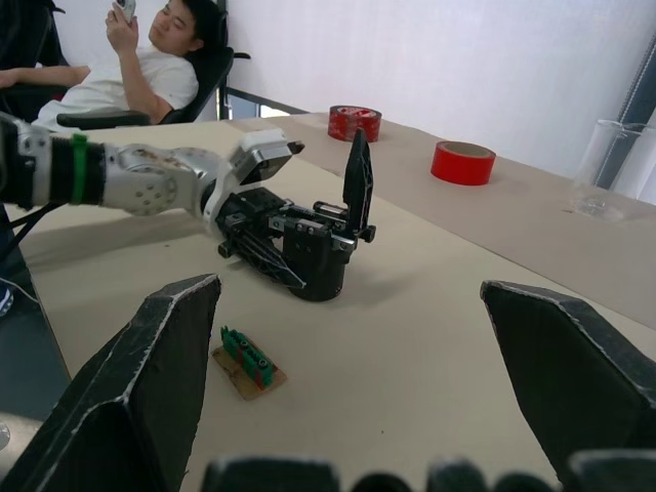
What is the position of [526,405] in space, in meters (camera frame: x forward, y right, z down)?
(0.086, 0.042, 0.035)

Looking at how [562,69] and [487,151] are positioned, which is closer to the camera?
[487,151]

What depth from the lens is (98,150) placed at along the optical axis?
0.338m

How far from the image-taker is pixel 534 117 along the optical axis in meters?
0.898

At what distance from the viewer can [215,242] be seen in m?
0.392

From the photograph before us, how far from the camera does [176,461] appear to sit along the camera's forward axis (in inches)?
2.80

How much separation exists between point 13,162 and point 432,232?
39.8 cm

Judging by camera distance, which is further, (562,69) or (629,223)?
(562,69)

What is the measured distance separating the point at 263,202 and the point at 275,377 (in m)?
0.154

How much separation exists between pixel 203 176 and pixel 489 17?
84.9 centimetres

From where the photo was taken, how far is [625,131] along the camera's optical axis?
0.523 meters

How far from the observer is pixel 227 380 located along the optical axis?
24.3 cm

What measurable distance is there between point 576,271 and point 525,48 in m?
0.674

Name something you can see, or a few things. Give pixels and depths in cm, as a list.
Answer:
- person (134,63): 127.9 cm

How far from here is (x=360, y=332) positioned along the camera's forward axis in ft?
0.972

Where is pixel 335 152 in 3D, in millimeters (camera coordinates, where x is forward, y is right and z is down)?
(708, 10, -160)

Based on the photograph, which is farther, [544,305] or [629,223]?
[629,223]

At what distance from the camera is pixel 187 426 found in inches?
3.03
